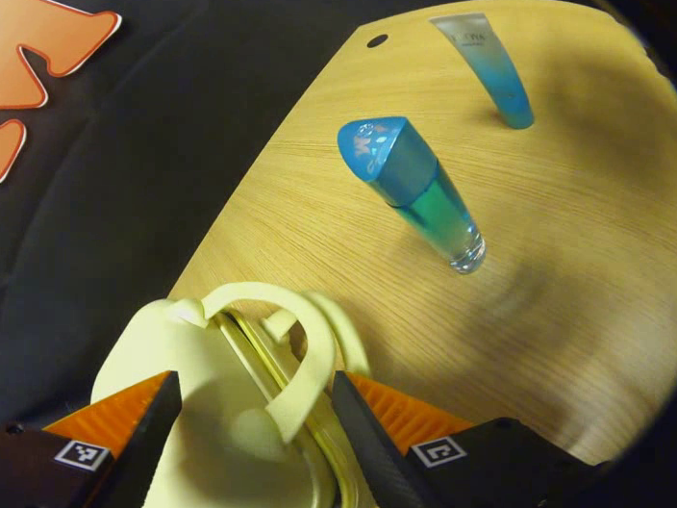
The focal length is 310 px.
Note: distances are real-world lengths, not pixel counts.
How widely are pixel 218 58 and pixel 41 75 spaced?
311 millimetres

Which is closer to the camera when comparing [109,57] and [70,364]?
[109,57]

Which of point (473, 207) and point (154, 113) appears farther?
point (154, 113)

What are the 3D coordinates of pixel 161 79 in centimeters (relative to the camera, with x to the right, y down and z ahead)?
(-27.2, -33.8, 37.3)

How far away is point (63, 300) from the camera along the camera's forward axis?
1.330 ft

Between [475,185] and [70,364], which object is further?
[70,364]

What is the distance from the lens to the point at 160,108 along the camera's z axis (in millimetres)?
397

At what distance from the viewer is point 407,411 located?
0.106 m

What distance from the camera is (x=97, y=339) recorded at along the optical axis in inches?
18.86

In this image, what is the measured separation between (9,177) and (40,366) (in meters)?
0.481

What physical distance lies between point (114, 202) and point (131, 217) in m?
0.046

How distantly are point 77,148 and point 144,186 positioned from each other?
146 millimetres

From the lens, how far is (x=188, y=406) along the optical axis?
127 millimetres

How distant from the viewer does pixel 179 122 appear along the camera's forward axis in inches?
17.05

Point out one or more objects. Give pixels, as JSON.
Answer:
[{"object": "small suitcase", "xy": [215, 469]}]

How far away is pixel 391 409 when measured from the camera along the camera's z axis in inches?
4.23

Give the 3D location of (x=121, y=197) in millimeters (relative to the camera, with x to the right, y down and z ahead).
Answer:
(-363, -111, 421)

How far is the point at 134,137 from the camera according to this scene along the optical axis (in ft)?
1.277
